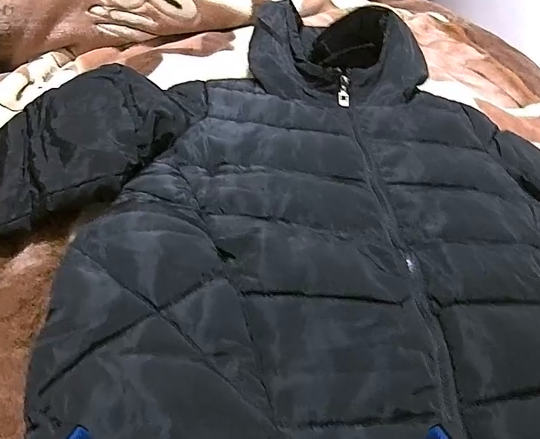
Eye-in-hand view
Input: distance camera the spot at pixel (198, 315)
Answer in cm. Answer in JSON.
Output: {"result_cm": 22.1}
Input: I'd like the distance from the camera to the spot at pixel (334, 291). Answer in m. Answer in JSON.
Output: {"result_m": 0.261}
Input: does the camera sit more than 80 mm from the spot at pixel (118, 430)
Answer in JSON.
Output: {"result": true}
